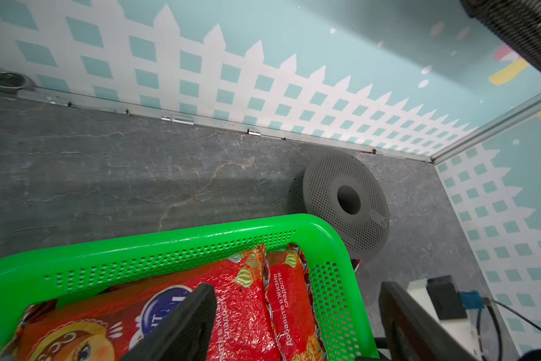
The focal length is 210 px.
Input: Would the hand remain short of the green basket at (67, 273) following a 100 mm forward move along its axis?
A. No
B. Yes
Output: A
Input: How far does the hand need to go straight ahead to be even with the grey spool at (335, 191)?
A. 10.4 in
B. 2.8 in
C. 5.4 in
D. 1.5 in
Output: A
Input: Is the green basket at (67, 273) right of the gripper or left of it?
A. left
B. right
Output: A
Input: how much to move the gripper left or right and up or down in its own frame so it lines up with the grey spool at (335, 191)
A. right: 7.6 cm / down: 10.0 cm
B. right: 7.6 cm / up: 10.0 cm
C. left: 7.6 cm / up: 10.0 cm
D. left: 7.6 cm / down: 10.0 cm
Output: A
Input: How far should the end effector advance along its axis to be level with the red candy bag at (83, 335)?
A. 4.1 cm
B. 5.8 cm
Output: A
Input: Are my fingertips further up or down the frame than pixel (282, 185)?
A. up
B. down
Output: B
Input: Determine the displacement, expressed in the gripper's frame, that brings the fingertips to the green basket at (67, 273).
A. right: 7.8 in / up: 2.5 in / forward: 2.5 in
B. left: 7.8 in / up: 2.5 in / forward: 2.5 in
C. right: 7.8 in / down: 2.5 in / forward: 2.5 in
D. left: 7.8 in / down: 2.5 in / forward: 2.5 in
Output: D
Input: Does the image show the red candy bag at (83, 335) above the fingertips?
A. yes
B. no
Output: B
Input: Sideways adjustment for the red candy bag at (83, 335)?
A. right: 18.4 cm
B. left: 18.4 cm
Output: B
